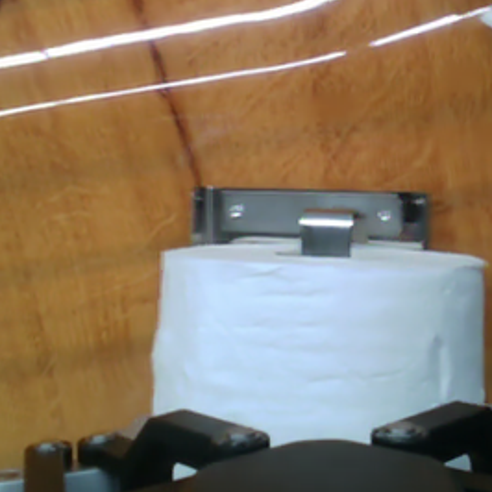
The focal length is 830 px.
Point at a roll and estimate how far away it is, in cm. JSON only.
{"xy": [315, 346], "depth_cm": 24.7}
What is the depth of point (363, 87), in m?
0.369
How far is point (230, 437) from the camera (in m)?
0.157
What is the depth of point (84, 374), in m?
0.364
